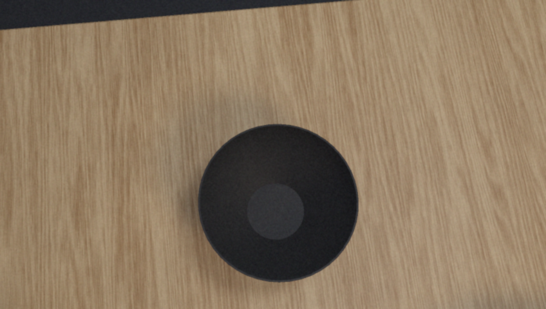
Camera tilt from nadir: 16 deg
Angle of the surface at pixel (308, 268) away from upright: 27 deg
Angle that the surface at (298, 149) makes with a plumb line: 38 deg
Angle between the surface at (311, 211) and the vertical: 50 deg
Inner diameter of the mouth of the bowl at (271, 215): 0.106 m
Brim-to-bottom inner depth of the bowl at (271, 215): 0.041 m
